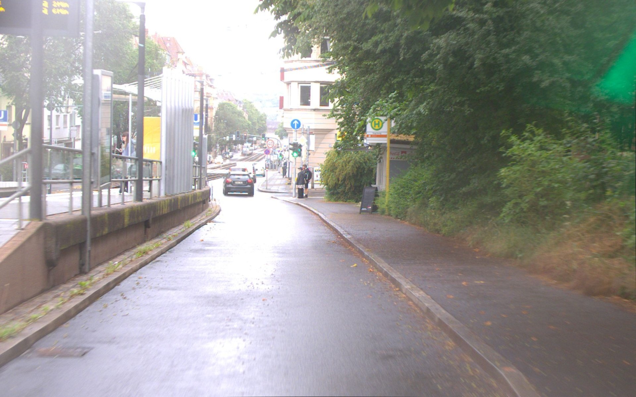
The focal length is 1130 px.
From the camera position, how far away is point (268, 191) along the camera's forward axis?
6737 cm

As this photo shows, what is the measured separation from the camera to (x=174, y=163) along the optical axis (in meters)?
28.1

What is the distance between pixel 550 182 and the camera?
59.7 ft

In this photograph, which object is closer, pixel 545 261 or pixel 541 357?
pixel 541 357

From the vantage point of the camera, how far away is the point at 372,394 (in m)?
7.98

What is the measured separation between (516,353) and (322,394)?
6.35 ft

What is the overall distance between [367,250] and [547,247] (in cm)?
560

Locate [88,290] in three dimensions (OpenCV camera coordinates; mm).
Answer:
(-2667, 1120, 13299)

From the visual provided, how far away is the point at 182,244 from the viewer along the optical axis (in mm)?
23505

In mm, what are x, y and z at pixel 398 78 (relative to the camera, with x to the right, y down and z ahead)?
(1707, -2367, 23339)

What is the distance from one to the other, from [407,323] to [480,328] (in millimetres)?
1309

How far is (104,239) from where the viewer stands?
16.7 metres

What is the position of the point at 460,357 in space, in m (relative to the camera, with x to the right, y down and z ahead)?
(1.22, 1.37, 9.59)

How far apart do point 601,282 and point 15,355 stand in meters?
7.30

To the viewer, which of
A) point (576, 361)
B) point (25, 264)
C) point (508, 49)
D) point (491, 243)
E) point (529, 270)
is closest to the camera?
point (576, 361)

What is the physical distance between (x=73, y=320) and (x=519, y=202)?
12.1 meters

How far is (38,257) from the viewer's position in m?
12.3

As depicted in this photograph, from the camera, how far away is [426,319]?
12.0 metres

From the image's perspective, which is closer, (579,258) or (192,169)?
(579,258)

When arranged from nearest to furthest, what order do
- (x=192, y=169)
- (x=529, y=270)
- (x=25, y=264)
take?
(x=25, y=264)
(x=529, y=270)
(x=192, y=169)

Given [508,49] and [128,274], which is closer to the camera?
[128,274]

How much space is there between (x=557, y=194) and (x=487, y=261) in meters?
1.57

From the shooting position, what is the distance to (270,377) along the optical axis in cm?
858
